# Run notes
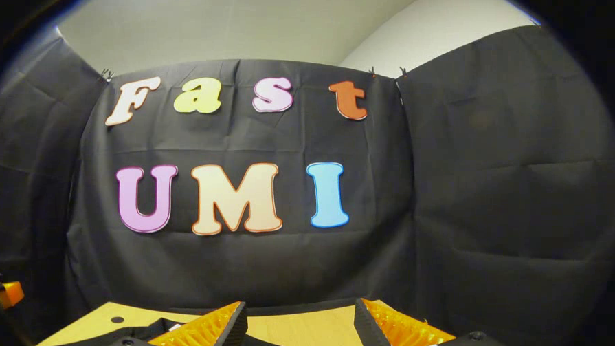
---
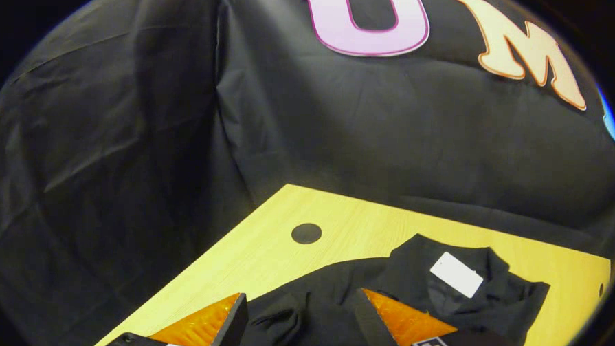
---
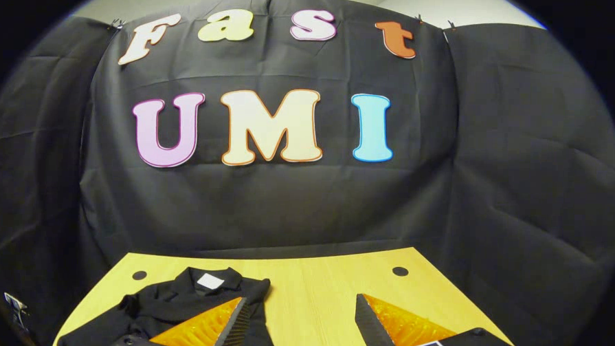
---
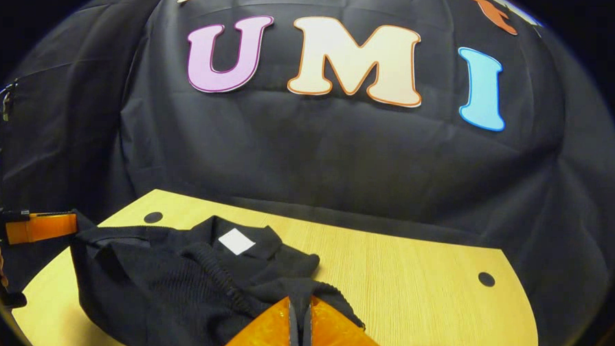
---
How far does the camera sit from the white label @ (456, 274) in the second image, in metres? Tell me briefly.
0.24 meters from the camera.
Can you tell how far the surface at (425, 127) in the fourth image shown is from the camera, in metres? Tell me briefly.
0.56 meters.
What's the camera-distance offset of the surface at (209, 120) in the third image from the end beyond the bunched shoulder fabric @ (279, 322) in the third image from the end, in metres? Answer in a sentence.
The gap is 0.51 meters.
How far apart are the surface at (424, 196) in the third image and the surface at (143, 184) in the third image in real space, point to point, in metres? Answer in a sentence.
I'd say 1.18 meters.
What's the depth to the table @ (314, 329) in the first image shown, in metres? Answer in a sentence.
It's about 0.53 meters away.
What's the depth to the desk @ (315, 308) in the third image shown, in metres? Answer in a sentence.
I'd estimate 0.44 meters.
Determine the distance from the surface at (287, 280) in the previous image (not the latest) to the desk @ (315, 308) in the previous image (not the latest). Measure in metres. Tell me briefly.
Roughly 0.14 meters.
